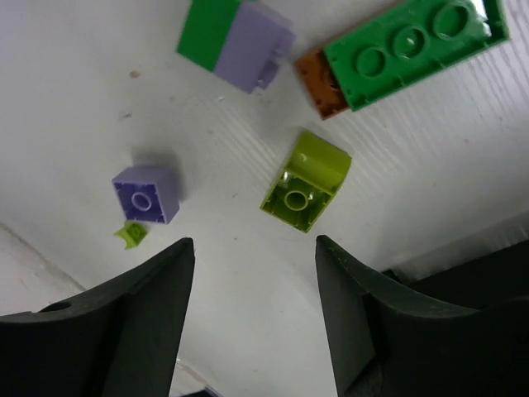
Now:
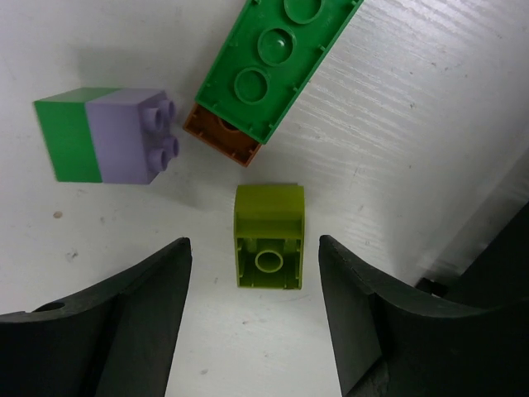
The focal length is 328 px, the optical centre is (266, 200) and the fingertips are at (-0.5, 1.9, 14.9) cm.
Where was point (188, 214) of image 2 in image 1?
[245, 131]
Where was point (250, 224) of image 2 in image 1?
[299, 165]
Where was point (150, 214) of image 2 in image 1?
[216, 115]
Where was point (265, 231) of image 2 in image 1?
[307, 176]
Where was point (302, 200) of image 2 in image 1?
[346, 168]
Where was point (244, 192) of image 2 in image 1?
[307, 138]
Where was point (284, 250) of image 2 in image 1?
[313, 198]
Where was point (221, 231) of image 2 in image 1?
[264, 159]
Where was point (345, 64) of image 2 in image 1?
[440, 84]
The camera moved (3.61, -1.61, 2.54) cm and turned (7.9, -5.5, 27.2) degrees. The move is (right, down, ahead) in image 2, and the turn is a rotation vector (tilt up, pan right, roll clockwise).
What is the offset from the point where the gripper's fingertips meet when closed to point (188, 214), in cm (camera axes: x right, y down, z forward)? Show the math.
In image 1: (245, 131)
Lens distortion: small
Corrected for the turn = (245, 131) rotated by (-7.9, 5.5, -27.2) degrees = (257, 185)
Parallax in x = 257 - 188 = 69 px
Pixels from centre = 257 - 266 = -9 px
Depth = (focal length * move right - pixels from centre * move ahead) / parallax = (328 * 3.61 - (-9) * 2.54) / 69 = (1184.08 - (-22.86)) / 69 = 1206.94 / 69 = 17.5 cm
Right of the camera = (x - centre x) * depth / focal length = (188 - 266) * 17.5 / 328 = -4.2 cm
Down from the camera = (y - centre y) * depth / focal length = (214 - 200) * 17.5 / 328 = 0.7 cm
From the fingertips = (right, down, depth) - fingertips = (-4.2, 0.7, 17.5) - (-0.5, 1.9, 14.9) = (-3.7, -1.2, 2.6) cm
Between the fingers? no
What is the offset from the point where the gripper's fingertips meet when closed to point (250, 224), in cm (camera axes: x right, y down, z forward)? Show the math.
In image 1: (299, 165)
Lens distortion: small
Corrected for the turn = (299, 165) rotated by (-7.9, 5.5, -27.2) degrees = (320, 190)
Parallax in x = 320 - 250 = 70 px
Pixels from centre = 320 - 266 = 54 px
Depth = (focal length * move right - pixels from centre * move ahead) / parallax = (328 * 3.61 - 54 * 2.54) / 70 = (1184.08 - 137.16) / 70 = 1046.92 / 70 = 15.0 cm
Right of the camera = (x - centre x) * depth / focal length = (250 - 266) * 15.0 / 328 = -0.7 cm
Down from the camera = (y - centre y) * depth / focal length = (224 - 200) * 15.0 / 328 = 1.1 cm
From the fingertips = (right, down, depth) - fingertips = (-0.7, 1.1, 15.0) - (-0.5, 1.9, 14.9) = (-0.2, -0.8, 0.1) cm
Between the fingers? maybe
